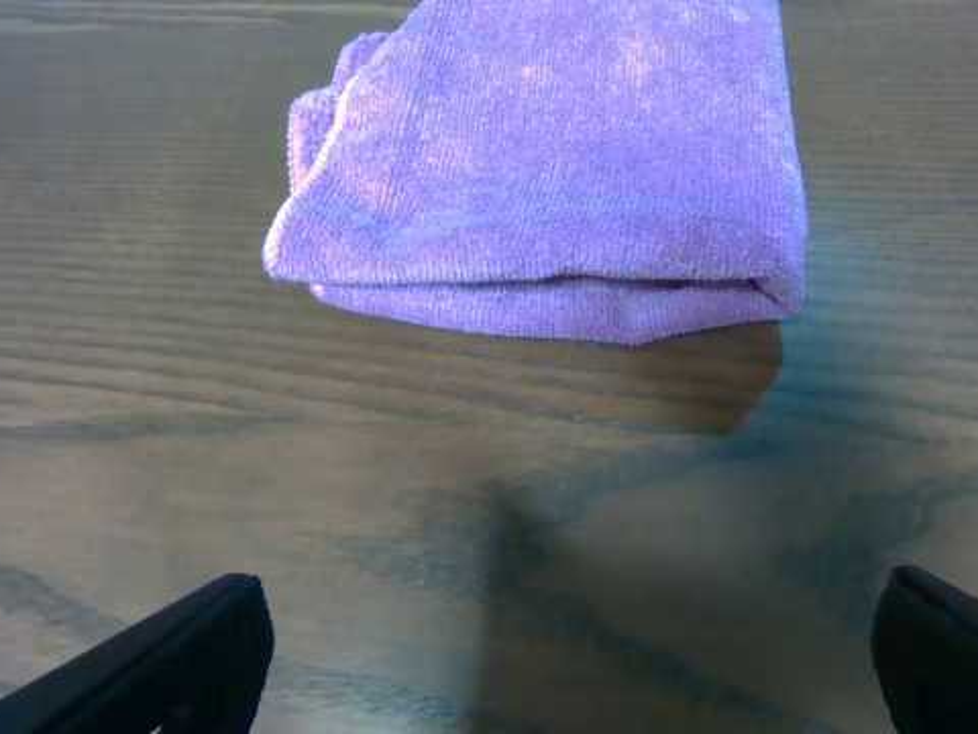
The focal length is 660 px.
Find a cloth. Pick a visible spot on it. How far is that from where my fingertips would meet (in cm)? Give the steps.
Where the fingertips would meet: at (552, 603), depth ≈ 9.5 cm
Cloth: at (542, 155), depth ≈ 19.0 cm
Forward = object depth - fingertip depth = 19.0 - 9.5 = 9.5 cm
Right of the fingertips ≈ -0.4 cm
Down from the fingertips ≈ -9.5 cm
Straight-line distance = √(forward² + right² + down²) = √(9.5² + (-0.4)² + (-9.5)²) = 13.4 cm
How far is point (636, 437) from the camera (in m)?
0.187
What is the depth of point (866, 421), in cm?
18.2
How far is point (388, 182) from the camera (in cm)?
19.4
